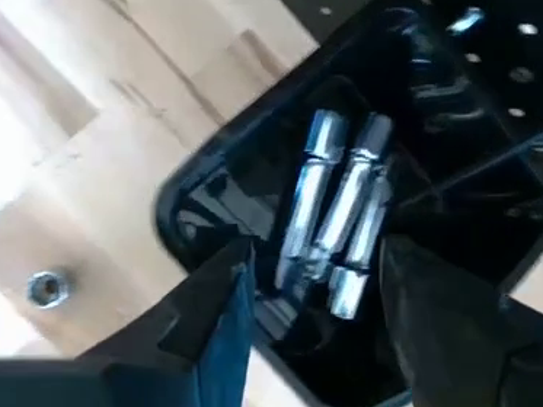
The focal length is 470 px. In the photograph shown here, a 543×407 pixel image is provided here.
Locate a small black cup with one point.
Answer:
[207, 198]

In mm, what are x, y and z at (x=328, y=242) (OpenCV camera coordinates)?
(21, 14, 175)

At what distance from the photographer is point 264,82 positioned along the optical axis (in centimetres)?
24.6

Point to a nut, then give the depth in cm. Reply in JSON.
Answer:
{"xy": [47, 285], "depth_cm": 20.5}

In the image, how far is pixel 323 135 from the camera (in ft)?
0.589

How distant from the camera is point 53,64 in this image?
0.222 meters

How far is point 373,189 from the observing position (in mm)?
184

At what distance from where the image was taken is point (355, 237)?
17.9 cm

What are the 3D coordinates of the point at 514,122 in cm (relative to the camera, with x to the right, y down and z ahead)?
(8.4, -2.8, 16.1)

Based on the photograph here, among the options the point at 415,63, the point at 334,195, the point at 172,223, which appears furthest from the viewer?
the point at 334,195

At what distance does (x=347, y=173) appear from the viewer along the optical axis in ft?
0.599

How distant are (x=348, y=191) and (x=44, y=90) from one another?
151mm

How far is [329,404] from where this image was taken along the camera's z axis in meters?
0.148

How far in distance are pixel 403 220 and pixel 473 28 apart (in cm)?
7.5

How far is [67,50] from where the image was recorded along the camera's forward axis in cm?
22.4

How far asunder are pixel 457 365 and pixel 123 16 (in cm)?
22.2

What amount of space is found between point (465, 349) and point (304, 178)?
0.117m

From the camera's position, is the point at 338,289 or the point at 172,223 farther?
the point at 338,289

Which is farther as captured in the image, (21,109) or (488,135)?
(21,109)
